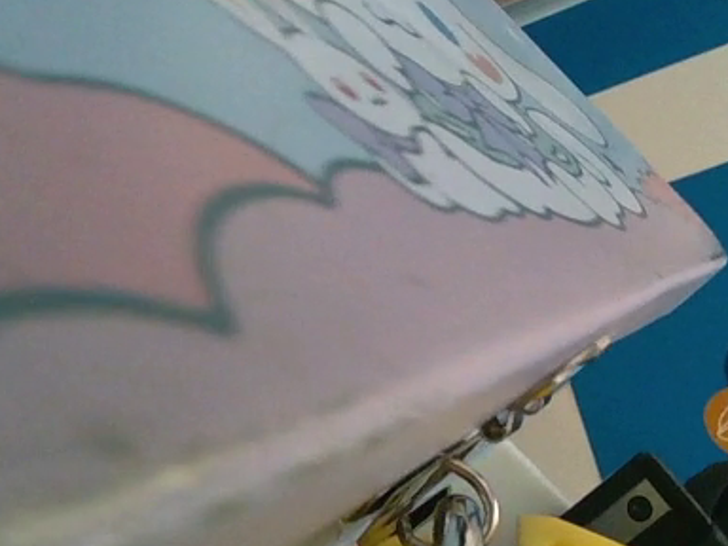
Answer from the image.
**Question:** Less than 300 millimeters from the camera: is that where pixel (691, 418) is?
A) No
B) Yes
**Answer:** A) No

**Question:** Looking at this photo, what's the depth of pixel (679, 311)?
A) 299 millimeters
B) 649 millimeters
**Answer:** B) 649 millimeters

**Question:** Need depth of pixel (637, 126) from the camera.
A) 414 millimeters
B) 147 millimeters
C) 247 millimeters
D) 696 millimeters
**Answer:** D) 696 millimeters

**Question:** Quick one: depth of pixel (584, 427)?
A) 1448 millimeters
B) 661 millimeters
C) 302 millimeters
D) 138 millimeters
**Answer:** B) 661 millimeters

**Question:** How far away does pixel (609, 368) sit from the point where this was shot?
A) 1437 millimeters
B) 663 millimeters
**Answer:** B) 663 millimeters

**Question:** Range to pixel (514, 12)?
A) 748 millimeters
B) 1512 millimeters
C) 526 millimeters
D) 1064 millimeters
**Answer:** A) 748 millimeters

